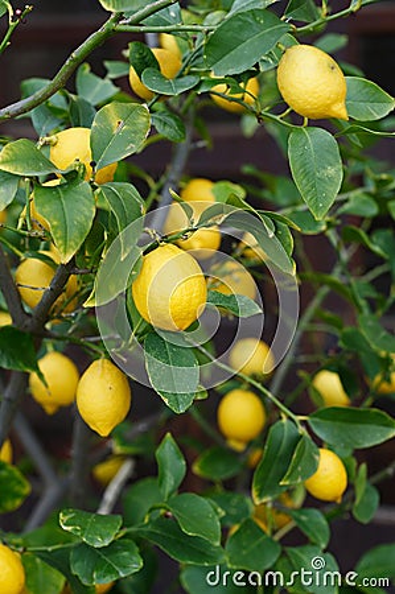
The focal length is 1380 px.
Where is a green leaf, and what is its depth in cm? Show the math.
Position in the image: (316, 168)
Endpoints: (308, 128), (324, 215)
Apparent size = √((324 − 308)² + (215 − 128)²) = 88 px
Physical size ≈ 7.5 cm
Depth = focal length × physical size ÷ apparent size = 1380 × 7.5 ÷ 88 = 117.6 cm
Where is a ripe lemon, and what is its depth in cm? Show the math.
Position in the image: (169, 288)
Endpoints: (165, 244), (173, 330)
Apparent size = √((173 − 165)² + (330 − 244)²) = 86 px
Physical size ≈ 7.1 cm
Depth = focal length × physical size ÷ apparent size = 1380 × 7.1 ÷ 86 = 113.9 cm
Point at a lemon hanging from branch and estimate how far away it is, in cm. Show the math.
Position in the image: (312, 83)
Endpoints: (286, 50), (341, 119)
Apparent size = √((341 − 286)² + (119 − 50)²) = 88 px
Physical size ≈ 7.4 cm
Depth = focal length × physical size ÷ apparent size = 1380 × 7.4 ÷ 88 = 116.0 cm
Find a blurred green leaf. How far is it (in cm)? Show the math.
Position in the image: (169, 466)
Endpoints: (168, 498), (169, 433)
Apparent size = √((169 − 168)² + (498 − 433)²) = 65 px
Physical size ≈ 6.8 cm
Depth = focal length × physical size ÷ apparent size = 1380 × 6.8 ÷ 65 = 144.4 cm
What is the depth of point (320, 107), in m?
1.164
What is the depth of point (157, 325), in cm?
115.9
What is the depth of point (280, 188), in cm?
183.3
